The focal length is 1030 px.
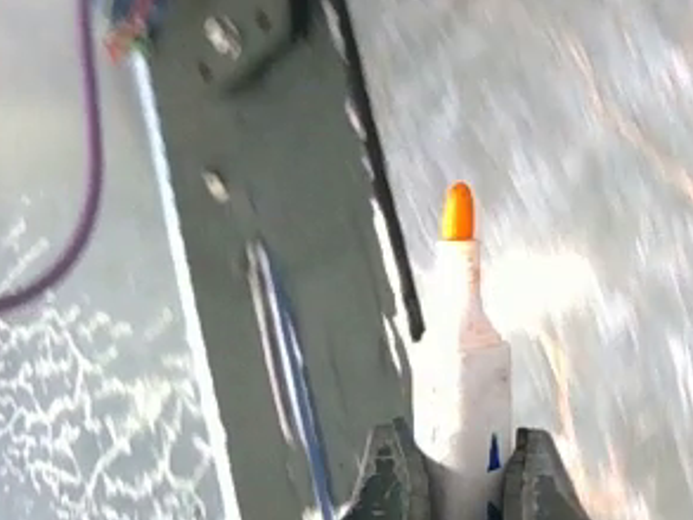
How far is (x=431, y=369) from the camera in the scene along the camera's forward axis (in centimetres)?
12.2

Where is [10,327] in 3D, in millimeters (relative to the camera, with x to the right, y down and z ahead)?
(-174, 37, 565)

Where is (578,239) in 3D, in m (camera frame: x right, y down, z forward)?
(0.061, -0.005, 0.264)

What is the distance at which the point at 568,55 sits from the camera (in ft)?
0.87

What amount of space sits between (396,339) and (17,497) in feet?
1.08

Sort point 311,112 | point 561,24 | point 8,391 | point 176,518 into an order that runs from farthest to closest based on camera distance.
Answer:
point 8,391 → point 176,518 → point 311,112 → point 561,24

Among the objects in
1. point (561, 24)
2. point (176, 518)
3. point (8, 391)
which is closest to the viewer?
point (561, 24)

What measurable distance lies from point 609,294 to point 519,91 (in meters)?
0.06

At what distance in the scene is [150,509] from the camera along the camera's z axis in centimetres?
45.0

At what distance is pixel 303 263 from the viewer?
0.36 m

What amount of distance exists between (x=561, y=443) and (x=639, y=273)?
5.3 cm

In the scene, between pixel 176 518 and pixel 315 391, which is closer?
pixel 315 391

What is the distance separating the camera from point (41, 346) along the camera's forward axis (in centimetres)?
53.7

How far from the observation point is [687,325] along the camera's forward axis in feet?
0.78

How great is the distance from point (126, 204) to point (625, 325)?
0.26m

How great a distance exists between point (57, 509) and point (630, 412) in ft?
1.19

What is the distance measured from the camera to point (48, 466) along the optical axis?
537 millimetres

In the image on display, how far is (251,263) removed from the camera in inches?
14.93

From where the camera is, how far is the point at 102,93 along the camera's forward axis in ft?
1.54

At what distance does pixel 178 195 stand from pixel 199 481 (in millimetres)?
114

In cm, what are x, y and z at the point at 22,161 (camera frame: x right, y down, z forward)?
(-16.0, -4.8, 54.7)

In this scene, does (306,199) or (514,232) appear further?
(306,199)

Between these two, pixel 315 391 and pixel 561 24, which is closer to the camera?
pixel 561 24
